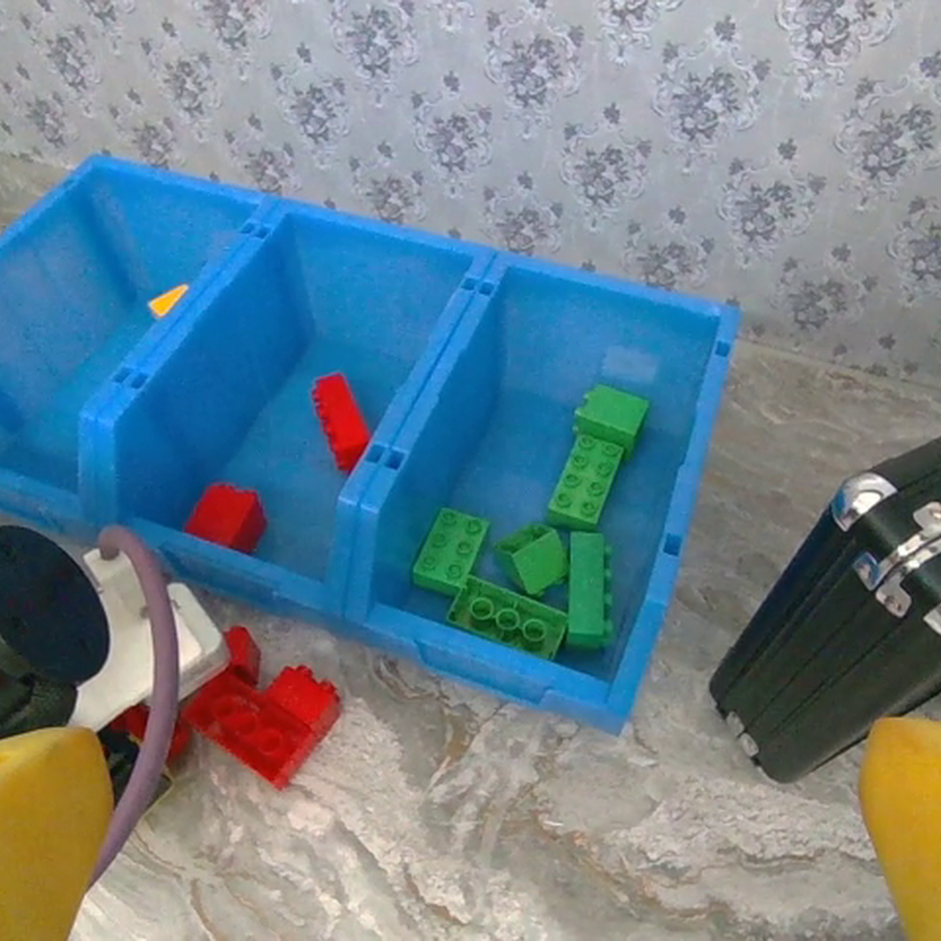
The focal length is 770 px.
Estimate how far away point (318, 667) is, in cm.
43.9
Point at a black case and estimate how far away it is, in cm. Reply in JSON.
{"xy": [918, 589], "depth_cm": 23.9}
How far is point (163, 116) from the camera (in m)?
0.652
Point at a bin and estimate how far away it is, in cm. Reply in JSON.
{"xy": [496, 275], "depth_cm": 46.2}
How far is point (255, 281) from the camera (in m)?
0.485
